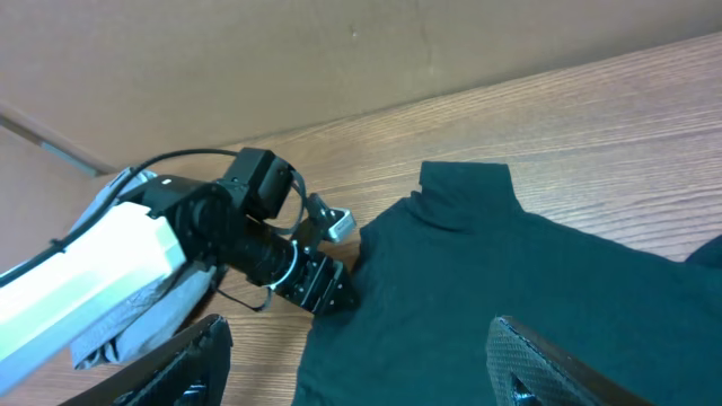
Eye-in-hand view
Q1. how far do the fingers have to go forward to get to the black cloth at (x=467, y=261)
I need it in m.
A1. 0.340 m

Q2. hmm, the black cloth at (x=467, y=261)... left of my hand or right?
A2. right

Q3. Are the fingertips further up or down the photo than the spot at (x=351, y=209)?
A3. down

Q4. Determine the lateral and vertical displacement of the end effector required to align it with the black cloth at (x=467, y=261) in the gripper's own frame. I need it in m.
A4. right 0.144 m, down 0.204 m

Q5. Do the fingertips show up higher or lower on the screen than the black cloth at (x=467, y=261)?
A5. lower

